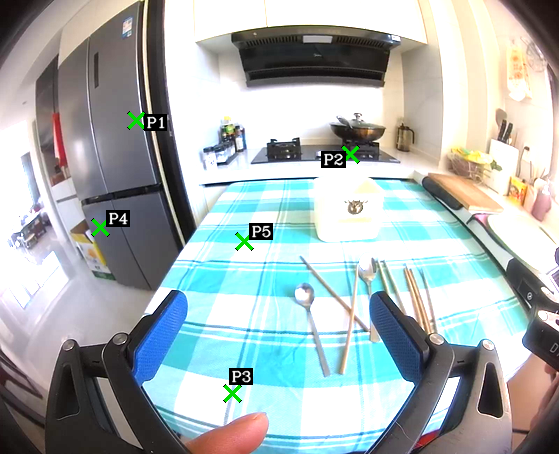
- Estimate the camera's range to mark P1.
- I'd say 74.8 centimetres.
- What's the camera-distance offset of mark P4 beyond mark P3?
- Around 88.2 centimetres, I think.
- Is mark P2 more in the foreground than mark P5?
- No.
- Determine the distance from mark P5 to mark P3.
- That's roughly 38.2 centimetres.
